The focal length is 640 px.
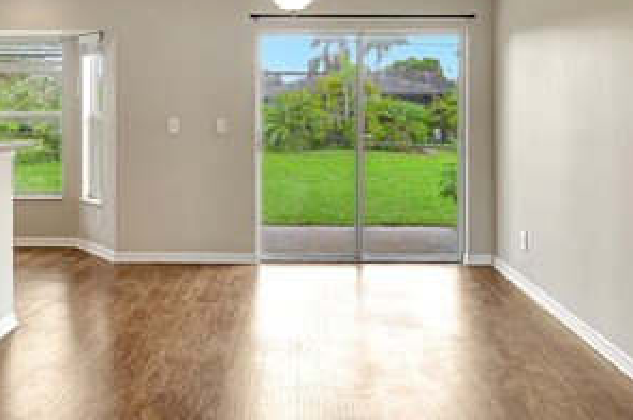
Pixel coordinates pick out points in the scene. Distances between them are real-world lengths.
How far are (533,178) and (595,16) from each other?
1364 mm

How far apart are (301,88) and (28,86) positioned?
2.72m

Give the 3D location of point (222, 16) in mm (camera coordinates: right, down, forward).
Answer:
(-805, -1654, 5244)

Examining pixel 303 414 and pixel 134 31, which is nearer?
pixel 303 414

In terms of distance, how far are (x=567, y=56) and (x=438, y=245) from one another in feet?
7.46

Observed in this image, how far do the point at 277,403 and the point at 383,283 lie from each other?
216 centimetres

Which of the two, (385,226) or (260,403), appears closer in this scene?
(260,403)

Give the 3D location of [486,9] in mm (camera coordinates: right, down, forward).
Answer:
(1428, -1704, 5265)

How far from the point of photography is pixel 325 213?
5.66 m

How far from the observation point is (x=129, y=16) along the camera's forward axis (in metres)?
5.26

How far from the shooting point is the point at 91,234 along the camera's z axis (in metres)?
5.96

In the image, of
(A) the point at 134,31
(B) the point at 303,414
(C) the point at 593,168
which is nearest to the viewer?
(B) the point at 303,414

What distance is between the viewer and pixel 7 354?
3463 millimetres

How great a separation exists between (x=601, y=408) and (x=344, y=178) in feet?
10.0

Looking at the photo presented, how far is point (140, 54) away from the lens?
17.4 ft

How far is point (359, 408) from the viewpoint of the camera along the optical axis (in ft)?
9.46

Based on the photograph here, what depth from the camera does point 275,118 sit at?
5.46 metres

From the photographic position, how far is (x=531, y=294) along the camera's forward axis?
4.63m

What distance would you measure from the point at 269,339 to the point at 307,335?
9.1 inches

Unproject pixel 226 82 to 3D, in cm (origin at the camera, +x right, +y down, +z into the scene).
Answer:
(-77, -110, 532)

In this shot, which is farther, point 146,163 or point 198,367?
point 146,163

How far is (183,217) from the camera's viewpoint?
5485 millimetres

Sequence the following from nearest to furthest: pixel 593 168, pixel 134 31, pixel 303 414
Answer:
pixel 303 414 → pixel 593 168 → pixel 134 31
